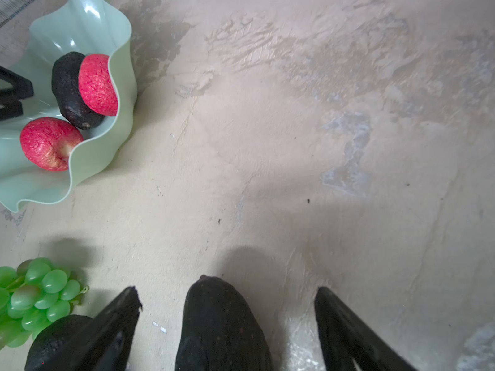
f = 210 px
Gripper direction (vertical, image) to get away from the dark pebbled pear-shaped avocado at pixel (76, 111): down.
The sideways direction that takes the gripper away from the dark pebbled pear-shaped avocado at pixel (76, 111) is right.
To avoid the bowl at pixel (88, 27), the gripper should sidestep right.
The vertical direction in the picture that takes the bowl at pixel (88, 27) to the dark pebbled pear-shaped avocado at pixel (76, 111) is down.
